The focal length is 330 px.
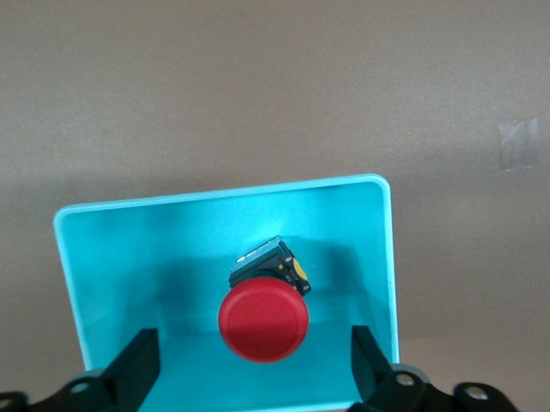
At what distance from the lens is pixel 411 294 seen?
218mm

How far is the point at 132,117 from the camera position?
201 mm

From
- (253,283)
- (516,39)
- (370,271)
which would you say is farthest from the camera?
(516,39)

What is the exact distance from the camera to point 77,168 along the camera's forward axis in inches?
8.11

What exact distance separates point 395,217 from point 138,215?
0.519 feet

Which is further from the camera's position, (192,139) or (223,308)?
(192,139)

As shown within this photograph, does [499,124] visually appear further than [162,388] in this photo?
Yes

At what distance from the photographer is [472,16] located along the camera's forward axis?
0.192 metres

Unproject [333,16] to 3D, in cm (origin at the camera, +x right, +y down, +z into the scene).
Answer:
(3.2, -11.2, 19.2)

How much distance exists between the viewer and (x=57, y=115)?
0.201 metres

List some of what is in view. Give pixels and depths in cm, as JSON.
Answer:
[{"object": "red mushroom-cap button", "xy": [264, 321], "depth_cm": 14.0}, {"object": "cyan plastic tray", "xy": [103, 249], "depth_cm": 16.2}]

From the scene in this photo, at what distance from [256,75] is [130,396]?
0.564 feet

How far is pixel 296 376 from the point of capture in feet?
0.572

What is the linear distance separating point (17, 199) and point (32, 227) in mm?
20

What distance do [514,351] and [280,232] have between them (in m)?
0.178

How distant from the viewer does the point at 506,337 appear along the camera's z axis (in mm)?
222

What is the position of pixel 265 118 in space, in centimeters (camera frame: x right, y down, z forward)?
(-0.7, -5.5, 20.1)

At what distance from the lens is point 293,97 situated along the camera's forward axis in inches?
7.84
